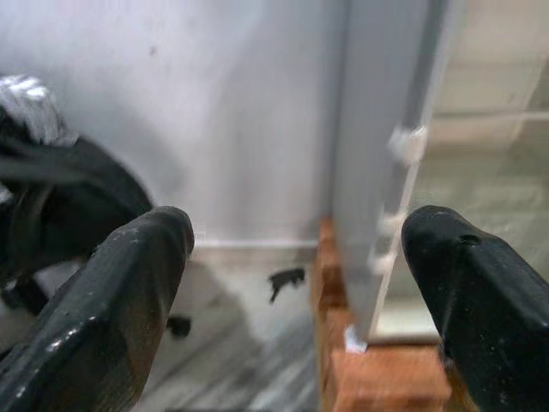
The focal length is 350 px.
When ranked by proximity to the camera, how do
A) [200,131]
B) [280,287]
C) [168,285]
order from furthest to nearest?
[280,287] → [200,131] → [168,285]

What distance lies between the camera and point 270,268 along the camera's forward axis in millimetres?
1123

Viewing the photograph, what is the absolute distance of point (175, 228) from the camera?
8.9 centimetres

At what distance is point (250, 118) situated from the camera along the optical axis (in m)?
0.87

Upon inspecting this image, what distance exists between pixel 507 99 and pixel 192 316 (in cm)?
94.6

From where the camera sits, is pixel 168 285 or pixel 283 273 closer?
pixel 168 285

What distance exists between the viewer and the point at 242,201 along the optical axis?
39.53 inches

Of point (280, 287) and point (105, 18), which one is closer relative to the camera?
point (105, 18)

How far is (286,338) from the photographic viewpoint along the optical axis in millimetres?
926

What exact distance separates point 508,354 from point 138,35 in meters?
0.88

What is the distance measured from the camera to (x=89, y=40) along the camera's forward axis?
77.0 centimetres

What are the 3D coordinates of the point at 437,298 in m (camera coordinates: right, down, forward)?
(0.039, 0.022, 0.083)

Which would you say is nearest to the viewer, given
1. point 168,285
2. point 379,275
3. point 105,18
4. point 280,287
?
point 168,285

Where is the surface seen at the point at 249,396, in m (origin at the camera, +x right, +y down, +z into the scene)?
(-0.065, 0.449, 0.820)

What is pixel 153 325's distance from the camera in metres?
0.07

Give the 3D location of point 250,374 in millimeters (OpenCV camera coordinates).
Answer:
(-65, 414, 857)

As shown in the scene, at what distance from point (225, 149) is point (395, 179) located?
1.826 feet

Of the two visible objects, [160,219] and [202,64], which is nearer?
[160,219]

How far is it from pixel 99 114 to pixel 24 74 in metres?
0.18

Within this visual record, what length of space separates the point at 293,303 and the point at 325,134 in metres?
0.49

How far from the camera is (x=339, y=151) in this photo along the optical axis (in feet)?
2.81

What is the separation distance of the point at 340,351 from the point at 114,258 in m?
0.71

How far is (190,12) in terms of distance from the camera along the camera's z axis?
73.2 centimetres
